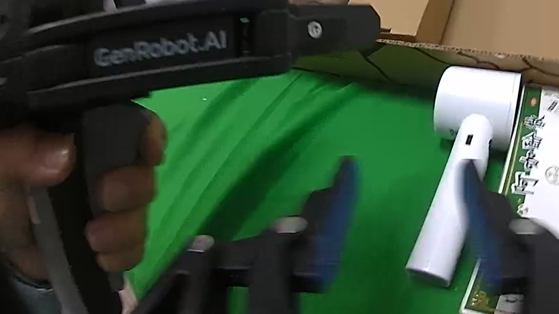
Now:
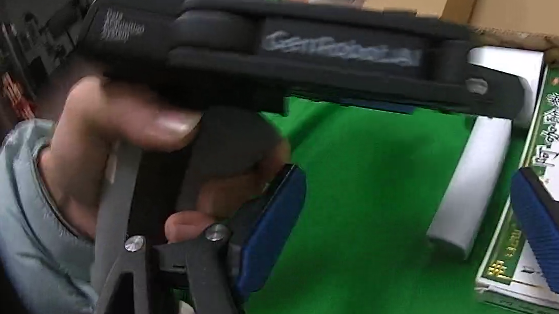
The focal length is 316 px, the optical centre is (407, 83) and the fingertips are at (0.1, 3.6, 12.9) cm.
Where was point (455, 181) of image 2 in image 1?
[432, 210]
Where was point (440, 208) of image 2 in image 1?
[419, 239]
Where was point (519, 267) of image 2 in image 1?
[502, 297]
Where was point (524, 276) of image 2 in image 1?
[507, 305]
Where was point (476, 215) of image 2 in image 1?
[454, 242]
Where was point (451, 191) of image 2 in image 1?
[429, 220]
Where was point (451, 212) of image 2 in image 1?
[429, 241]
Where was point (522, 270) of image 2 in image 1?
[505, 300]
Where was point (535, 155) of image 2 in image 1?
[514, 182]
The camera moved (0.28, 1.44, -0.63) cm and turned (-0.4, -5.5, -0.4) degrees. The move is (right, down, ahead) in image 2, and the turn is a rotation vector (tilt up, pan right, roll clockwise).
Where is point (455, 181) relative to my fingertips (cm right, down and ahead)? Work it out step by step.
Match in image 1: (432, 210)
Lens distortion: too large to triangulate
Estimated depth ≈ 16.6 cm
Right of the camera ≈ 2.6 cm
Down from the camera ≈ 5.4 cm
Offset = (right, down, depth) − fingertips = (2.6, 5.4, 16.6) − (0.1, 3.6, 12.9) = (2.5, 1.8, 3.7) cm
Between the fingers? no
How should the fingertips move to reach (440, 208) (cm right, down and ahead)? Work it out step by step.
Match in image 1: (419, 239)
Lens distortion: too large to triangulate
Estimated depth ≈ 15.7 cm
Right of the camera ≈ 1.8 cm
Down from the camera ≈ 6.6 cm
Offset = (right, down, depth) − fingertips = (1.8, 6.6, 15.7) − (0.1, 3.6, 12.9) = (1.7, 3.0, 2.8) cm
Between the fingers? no
